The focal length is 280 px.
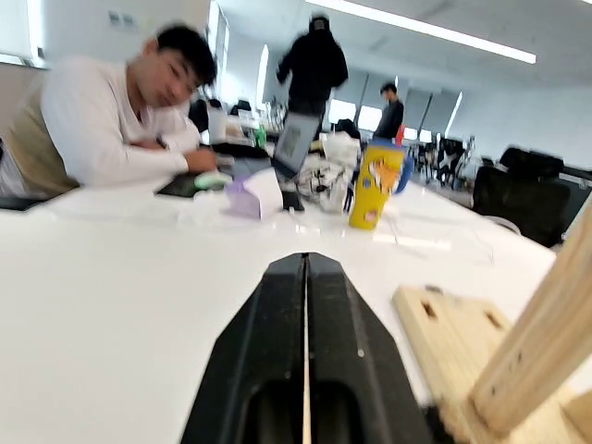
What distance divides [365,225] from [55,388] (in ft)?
1.90

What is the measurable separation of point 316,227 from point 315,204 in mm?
174

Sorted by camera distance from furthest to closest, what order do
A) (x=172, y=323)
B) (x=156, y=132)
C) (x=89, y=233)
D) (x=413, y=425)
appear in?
(x=156, y=132) → (x=89, y=233) → (x=172, y=323) → (x=413, y=425)

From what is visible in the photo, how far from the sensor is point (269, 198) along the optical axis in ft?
2.06

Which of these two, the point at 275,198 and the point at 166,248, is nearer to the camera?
the point at 166,248

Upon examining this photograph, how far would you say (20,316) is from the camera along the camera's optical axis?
26.2 centimetres

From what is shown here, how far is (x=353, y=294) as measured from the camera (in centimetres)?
6.9

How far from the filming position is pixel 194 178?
811mm

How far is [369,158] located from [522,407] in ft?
1.68

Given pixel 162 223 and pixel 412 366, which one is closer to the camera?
pixel 412 366

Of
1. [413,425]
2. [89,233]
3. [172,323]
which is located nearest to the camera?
[413,425]

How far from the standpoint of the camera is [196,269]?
0.39m

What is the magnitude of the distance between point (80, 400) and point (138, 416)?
46mm

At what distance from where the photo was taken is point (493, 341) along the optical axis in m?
0.32

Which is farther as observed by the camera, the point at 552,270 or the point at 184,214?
the point at 184,214

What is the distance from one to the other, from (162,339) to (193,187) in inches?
20.85

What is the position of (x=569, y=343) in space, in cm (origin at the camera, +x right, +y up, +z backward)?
(14.2, -5.4, -14.8)

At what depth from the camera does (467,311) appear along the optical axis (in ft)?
1.20

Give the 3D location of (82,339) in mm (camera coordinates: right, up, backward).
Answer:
(-199, -88, -254)

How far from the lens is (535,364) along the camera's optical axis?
6.56 inches

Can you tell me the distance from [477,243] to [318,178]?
0.53 meters

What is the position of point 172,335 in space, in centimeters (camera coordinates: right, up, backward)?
(-12.8, -9.2, -27.7)

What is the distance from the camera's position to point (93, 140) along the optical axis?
58.6 centimetres
